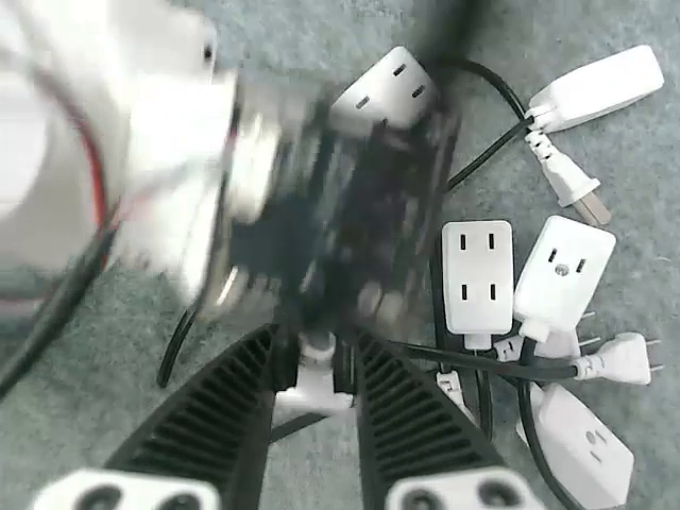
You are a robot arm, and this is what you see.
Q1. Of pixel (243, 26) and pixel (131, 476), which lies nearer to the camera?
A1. Pixel (131, 476)

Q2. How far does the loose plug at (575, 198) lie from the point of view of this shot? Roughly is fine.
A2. 22 centimetres

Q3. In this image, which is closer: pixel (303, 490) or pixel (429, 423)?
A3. Pixel (429, 423)

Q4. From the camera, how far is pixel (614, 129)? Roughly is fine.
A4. 24 centimetres

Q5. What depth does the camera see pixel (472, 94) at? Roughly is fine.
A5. 24 centimetres

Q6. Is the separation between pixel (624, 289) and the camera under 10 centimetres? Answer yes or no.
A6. No

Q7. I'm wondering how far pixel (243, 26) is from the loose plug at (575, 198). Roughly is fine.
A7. 18 centimetres

